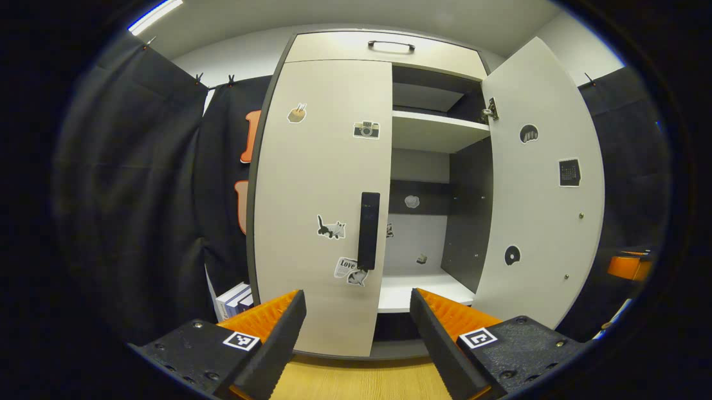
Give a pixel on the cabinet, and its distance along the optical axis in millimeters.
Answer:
[391,54], 358 millimeters

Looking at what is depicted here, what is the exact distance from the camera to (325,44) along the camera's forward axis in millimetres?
365

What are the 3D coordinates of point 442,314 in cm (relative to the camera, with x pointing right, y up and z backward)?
(5.3, -8.1, -10.1)

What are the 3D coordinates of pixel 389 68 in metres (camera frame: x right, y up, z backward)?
(0.073, 0.323, -0.357)

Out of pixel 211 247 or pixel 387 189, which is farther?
pixel 211 247

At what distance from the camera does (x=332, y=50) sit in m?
0.364

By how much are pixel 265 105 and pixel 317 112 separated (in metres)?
0.122

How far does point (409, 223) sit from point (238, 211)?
2.471ft

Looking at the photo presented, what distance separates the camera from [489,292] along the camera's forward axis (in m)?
0.337

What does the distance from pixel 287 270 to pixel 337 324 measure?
0.173 meters

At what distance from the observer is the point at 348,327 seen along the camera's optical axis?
0.362 metres

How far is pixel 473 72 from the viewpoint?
0.351 m

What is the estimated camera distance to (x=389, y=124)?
0.352m

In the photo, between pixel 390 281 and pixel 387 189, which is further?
pixel 390 281

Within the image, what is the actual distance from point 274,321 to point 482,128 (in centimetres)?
49.3

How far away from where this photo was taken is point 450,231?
1.991ft

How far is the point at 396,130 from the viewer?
1.449 feet

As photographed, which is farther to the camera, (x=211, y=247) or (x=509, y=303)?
(x=211, y=247)
